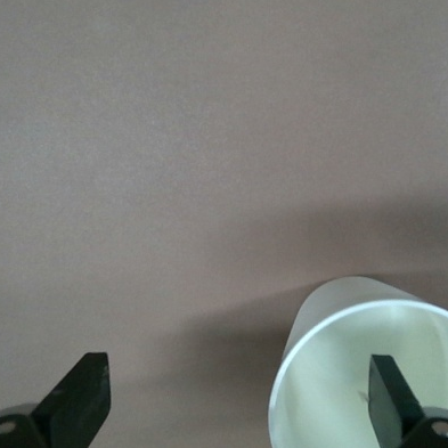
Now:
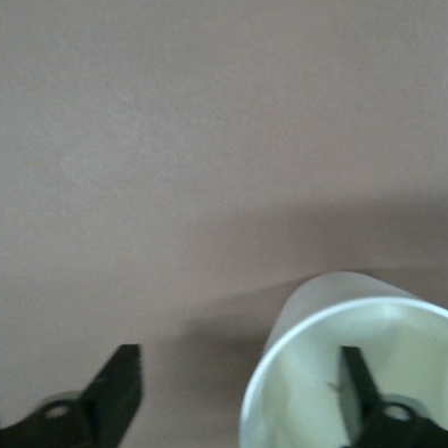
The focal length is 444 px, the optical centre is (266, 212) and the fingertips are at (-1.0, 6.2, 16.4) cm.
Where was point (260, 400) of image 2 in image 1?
[284, 400]
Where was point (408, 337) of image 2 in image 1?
[413, 337]
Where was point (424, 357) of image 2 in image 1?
[428, 354]
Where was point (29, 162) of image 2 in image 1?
[66, 181]
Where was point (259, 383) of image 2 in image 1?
[282, 384]
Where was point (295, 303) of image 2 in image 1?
[310, 307]
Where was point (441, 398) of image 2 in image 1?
[445, 396]
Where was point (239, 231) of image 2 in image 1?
[258, 241]
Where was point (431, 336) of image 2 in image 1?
[434, 336]
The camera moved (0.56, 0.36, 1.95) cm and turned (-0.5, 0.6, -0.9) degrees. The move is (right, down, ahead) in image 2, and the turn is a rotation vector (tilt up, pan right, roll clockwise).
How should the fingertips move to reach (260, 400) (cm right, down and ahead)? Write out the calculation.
Match in image 1: (284, 400)
Lens distortion: small
Without the rotation = (284, 400) rotated by (0.5, -0.6, 0.9) degrees = (276, 396)
Parallax in x = 276 - 260 = 16 px
Pixels from centre = 276 - 266 = 10 px
Depth = (focal length * move right - pixels from centre * move ahead) / parallax = (444 * 0.56 - 10 * 1.95) / 16 = (248.64 - 19.5) / 16 = 229.14 / 16 = 14.3 cm
Right of the camera = (x - centre x) * depth / focal length = (260 - 266) * 14.3 / 444 = -0.2 cm
Down from the camera = (y - centre y) * depth / focal length = (400 - 212) * 14.3 / 444 = 6.1 cm
Offset = (right, down, depth) - fingertips = (-0.2, 6.1, 14.3) - (-1.0, 6.2, 16.4) = (0.8, -0.1, -2.1) cm
Would the fingertips close on that exact spot? yes
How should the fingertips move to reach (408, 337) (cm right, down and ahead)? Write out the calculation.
Match in image 1: (413, 337)
Lens distortion: small
Without the rotation = (413, 337) rotated by (0.5, -0.6, 0.9) degrees = (406, 335)
Parallax in x = 406 - 408 = -2 px, too small to triangulate
Depth by eye ~ 19.4 cm
Right of the camera = (x - centre x) * depth / focal length = (408 - 266) * 19.4 / 444 = 6.2 cm
Down from the camera = (y - centre y) * depth / focal length = (337 - 212) * 19.4 / 444 = 5.5 cm
Offset = (right, down, depth) - fingertips = (6.2, 5.5, 19.4) - (-1.0, 6.2, 16.4) = (7.2, -0.7, 3.0) cm
Would the fingertips close on that exact spot? no
